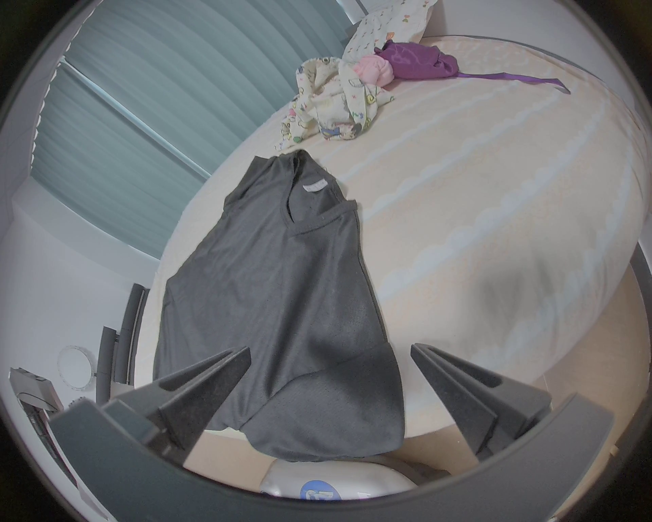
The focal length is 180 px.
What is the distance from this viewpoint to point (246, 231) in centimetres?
27.9

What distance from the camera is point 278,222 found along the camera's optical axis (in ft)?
0.786

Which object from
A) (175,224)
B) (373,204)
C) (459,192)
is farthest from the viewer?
(175,224)

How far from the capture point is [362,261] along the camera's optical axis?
0.145m

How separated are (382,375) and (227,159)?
1.401m

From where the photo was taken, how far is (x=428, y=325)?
0.100 metres

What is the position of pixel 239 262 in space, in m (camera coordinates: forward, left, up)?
(0.249, 0.129, -0.002)

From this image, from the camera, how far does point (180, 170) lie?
1221 mm

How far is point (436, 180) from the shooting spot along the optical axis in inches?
5.41

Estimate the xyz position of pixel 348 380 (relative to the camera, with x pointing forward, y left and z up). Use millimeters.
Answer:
(104, -15, -80)

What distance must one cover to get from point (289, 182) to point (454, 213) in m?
0.234

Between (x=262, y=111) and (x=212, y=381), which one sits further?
(x=262, y=111)

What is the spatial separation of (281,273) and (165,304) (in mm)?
494

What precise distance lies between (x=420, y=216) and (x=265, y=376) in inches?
7.51

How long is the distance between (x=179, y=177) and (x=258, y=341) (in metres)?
1.932

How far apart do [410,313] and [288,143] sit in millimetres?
422

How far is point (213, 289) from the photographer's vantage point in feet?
0.871

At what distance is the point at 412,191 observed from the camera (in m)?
0.148

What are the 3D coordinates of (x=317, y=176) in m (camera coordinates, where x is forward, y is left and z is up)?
(0.238, 0.012, 0.121)

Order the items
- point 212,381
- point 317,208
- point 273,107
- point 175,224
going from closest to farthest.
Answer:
point 212,381 < point 317,208 < point 273,107 < point 175,224

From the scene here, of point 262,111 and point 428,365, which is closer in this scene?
point 428,365

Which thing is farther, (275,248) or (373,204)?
(275,248)

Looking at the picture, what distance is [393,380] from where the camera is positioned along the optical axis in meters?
0.094
